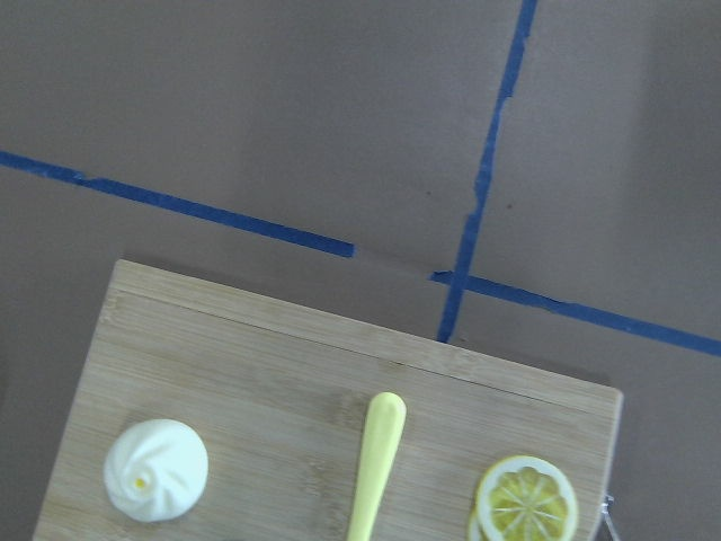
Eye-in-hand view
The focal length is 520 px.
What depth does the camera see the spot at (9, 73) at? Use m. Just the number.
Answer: 0.374
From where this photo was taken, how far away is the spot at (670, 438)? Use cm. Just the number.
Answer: 32.9
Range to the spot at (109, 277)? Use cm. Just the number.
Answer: 35.4
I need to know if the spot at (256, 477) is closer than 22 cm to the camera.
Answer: no
